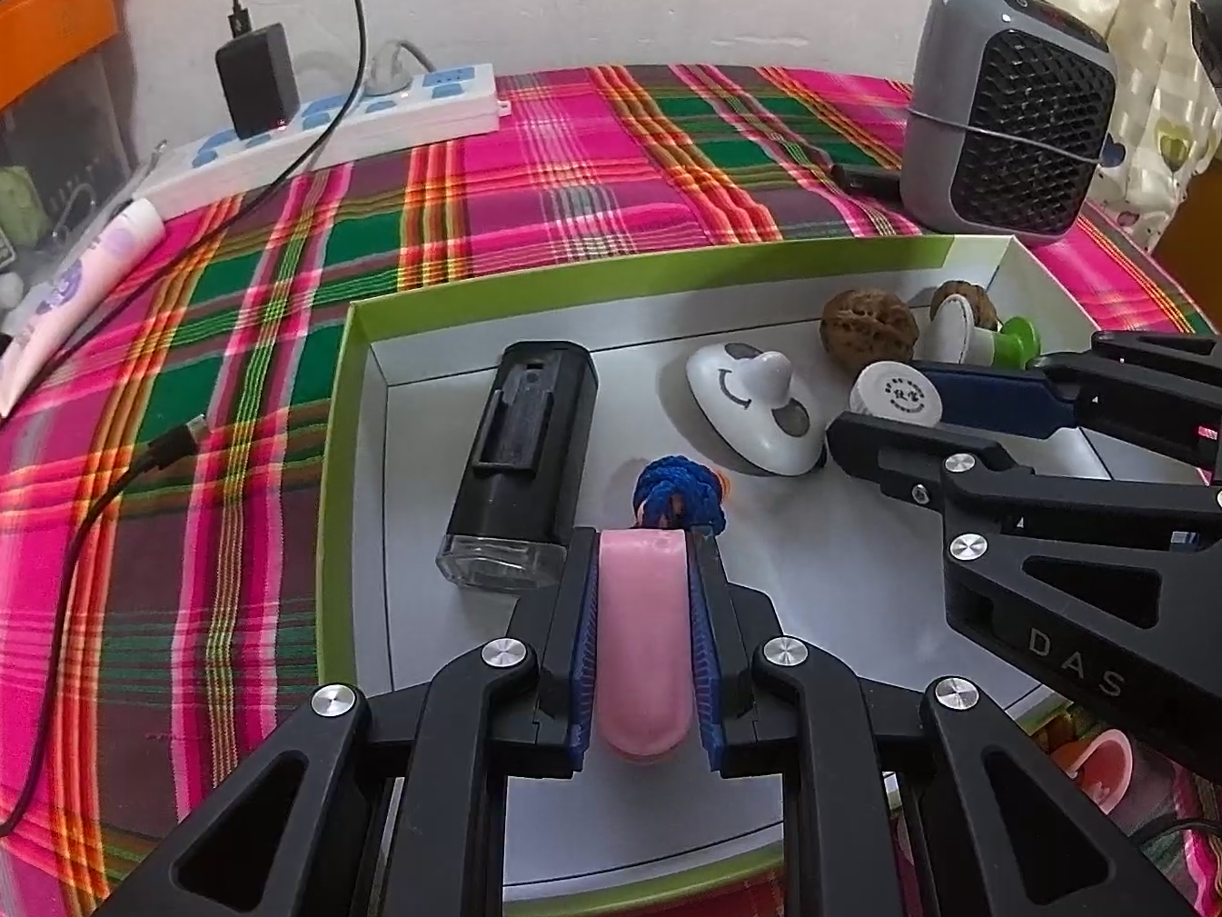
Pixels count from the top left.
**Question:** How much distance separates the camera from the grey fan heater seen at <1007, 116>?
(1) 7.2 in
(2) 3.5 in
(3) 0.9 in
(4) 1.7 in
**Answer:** 1

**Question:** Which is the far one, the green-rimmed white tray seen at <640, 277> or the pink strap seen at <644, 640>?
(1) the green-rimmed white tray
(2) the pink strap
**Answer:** 1

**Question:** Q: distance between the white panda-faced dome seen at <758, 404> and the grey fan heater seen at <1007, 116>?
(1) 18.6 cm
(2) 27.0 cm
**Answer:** 1

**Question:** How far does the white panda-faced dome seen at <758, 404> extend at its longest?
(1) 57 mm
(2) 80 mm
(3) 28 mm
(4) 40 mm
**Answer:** 4

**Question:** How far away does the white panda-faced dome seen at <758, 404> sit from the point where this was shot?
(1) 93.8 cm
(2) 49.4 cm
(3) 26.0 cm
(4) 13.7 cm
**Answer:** 4

